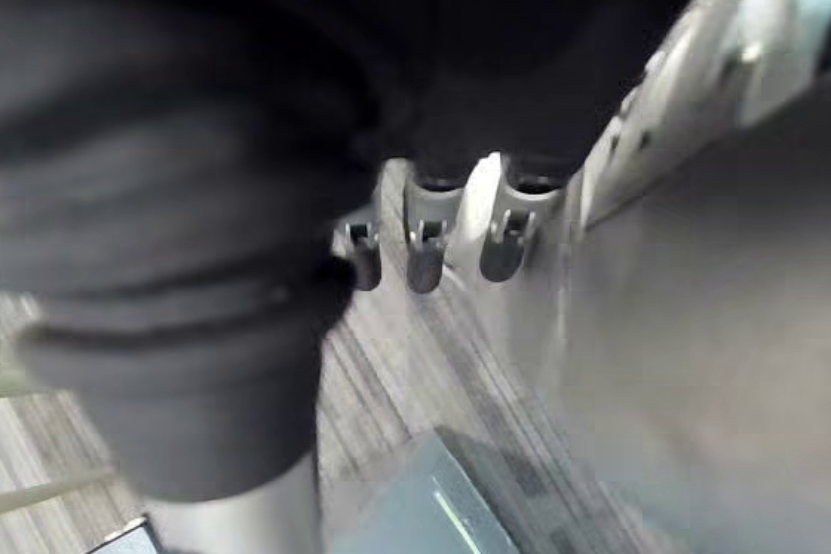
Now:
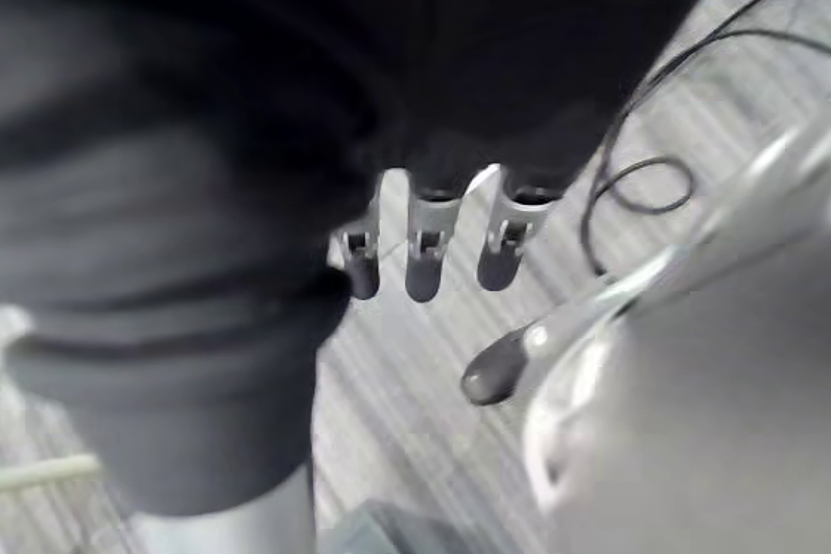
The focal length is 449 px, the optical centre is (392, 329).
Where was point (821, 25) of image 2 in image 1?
out of view
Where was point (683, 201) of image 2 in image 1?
hidden
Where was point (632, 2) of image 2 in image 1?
on the gripper
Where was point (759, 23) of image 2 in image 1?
out of view
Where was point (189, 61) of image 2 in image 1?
on the gripper
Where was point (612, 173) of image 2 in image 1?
hidden
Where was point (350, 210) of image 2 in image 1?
on the gripper
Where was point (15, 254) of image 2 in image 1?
on the gripper
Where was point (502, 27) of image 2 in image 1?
on the gripper
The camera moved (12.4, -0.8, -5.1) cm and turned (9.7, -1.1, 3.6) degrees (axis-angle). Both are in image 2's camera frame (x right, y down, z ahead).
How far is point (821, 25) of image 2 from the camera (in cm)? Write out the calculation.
Same point in image 1: out of view, so can't triangulate
Depth by eye ≈ 45.7 cm
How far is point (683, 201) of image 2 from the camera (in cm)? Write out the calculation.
Same point in image 1: hidden, so can't triangulate
Depth by eye ≈ 51.2 cm
